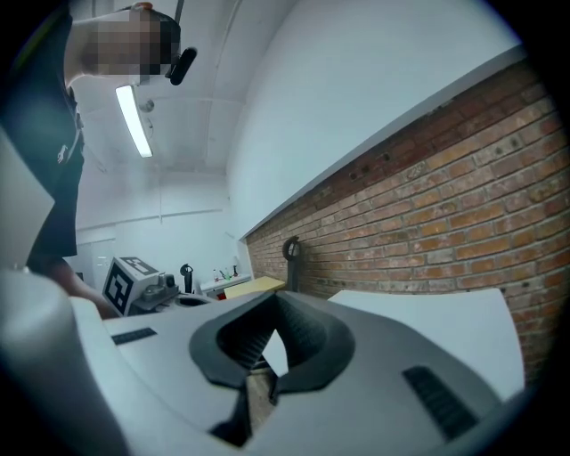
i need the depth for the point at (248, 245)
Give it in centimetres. 239 centimetres
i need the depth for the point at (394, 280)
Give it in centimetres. 49 centimetres
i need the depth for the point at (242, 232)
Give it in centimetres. 204 centimetres
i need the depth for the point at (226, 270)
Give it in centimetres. 221 centimetres
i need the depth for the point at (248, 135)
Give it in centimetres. 140 centimetres
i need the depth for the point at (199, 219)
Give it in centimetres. 220 centimetres
